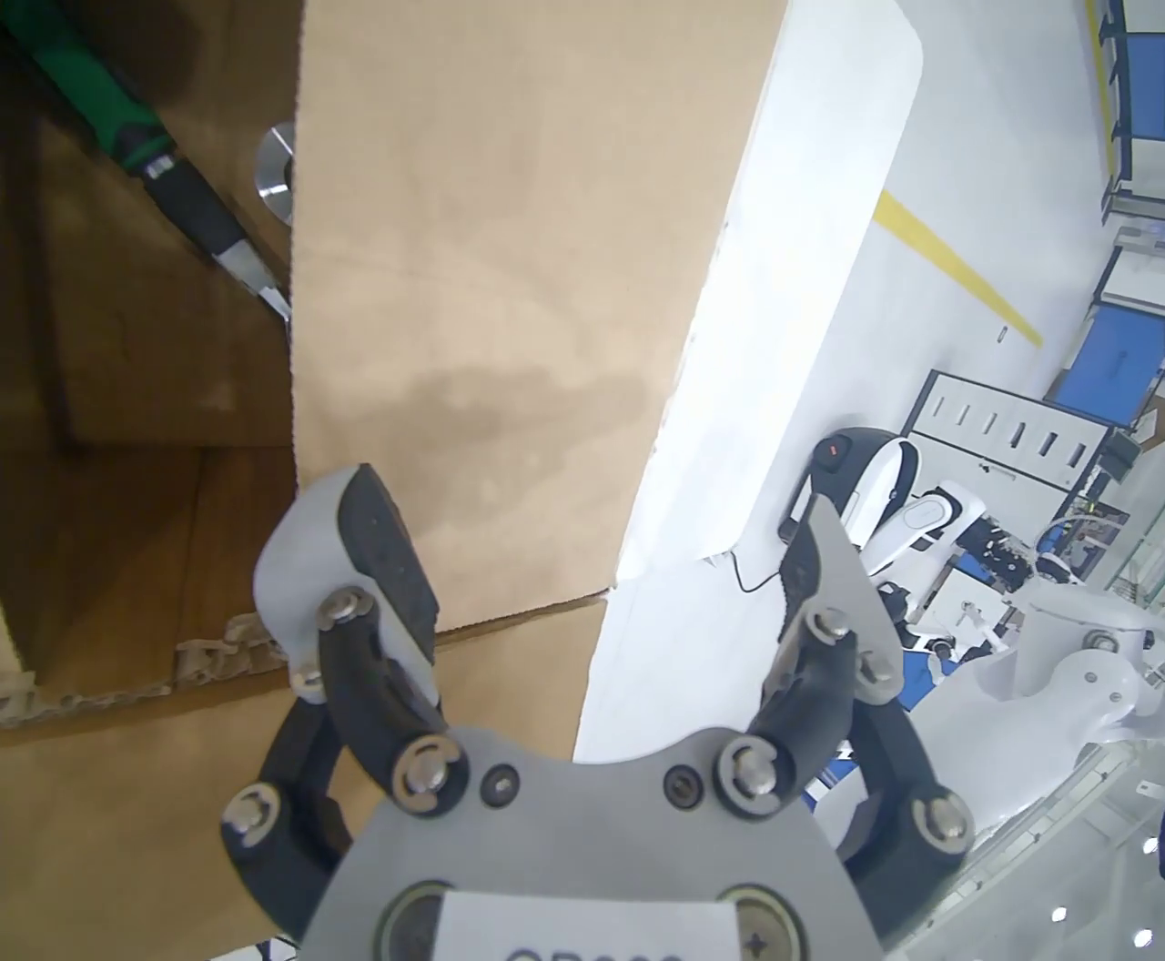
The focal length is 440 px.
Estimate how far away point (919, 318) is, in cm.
208.2
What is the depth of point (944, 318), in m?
2.253
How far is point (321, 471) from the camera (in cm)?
10.6
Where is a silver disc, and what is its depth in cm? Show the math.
Location: (270, 173)
Endpoints: (272, 213), (275, 125)
Span in the image = sqrt((275 - 272)**2 + (213 - 125)**2) = 88 px
True span ~ 3.1 cm
Depth = focal length * true span / span in the image = 440 * 3.1 / 88 = 15.5 cm
